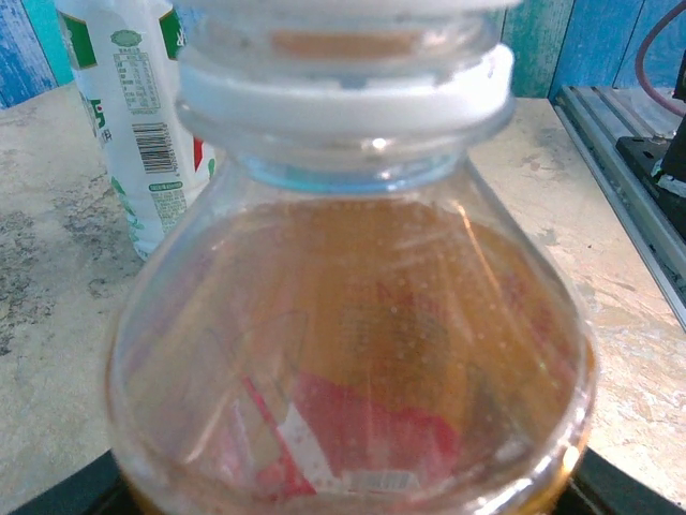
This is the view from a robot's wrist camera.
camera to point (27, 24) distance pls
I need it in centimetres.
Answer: 58.6 cm
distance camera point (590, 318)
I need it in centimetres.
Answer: 24.1 cm
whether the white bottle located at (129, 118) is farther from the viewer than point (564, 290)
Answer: no
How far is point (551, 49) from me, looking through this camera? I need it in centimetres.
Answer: 56.8 cm
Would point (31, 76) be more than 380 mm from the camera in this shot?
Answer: yes
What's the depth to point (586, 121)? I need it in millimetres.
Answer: 485 mm
